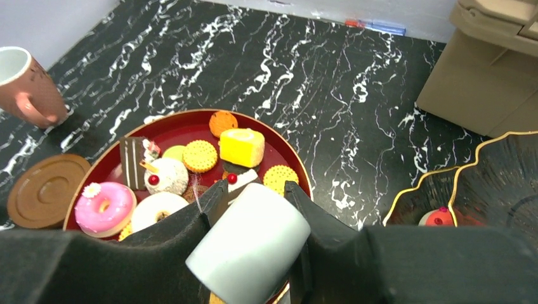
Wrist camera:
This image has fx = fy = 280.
Question: In cm, what is the displacement from the camera's optical center to the yellow cake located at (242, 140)? Use the axes x right, y down, z forward.
Answer: (-3.5, -1.8, 35.0)

Question: xyz of the cup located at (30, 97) relative to the camera, in cm, axes x right, y down, z forward.
Answer: (-32.8, -7.8, 37.4)

